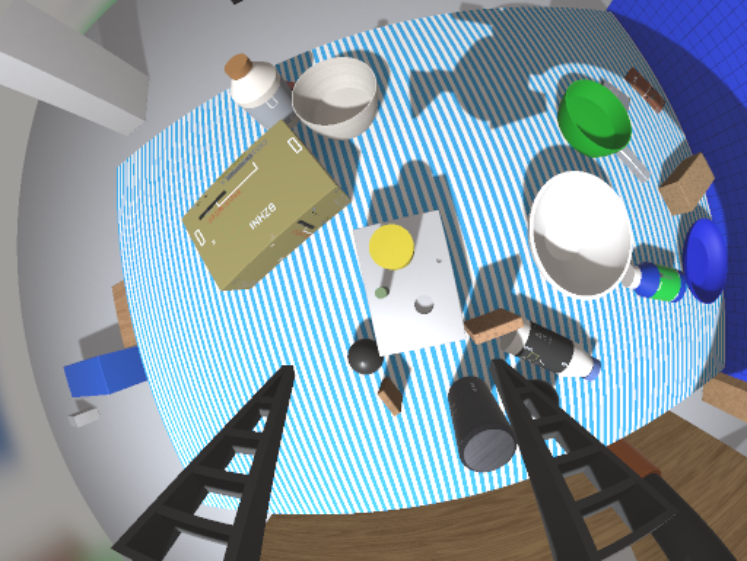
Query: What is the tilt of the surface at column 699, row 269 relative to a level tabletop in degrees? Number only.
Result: 1
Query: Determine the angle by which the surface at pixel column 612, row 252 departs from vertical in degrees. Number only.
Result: 30
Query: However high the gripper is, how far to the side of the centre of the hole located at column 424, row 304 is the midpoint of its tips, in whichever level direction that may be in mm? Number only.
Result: 17
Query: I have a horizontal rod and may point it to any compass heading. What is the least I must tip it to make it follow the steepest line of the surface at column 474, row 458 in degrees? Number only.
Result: 1
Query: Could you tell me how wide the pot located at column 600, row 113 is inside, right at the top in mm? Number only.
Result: 104
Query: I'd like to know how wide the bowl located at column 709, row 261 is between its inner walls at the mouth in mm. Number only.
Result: 128
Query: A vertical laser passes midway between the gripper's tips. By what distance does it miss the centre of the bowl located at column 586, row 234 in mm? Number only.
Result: 211
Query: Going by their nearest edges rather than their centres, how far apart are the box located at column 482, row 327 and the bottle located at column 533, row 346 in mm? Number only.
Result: 9
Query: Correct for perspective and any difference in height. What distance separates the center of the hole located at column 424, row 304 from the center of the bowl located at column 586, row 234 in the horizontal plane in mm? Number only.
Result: 194
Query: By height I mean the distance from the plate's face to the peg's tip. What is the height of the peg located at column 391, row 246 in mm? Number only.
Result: 41
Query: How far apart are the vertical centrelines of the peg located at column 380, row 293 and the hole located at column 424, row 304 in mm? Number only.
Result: 41
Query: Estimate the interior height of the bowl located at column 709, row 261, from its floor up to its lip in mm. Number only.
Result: 30
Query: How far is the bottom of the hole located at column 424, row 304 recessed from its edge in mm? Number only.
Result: 8
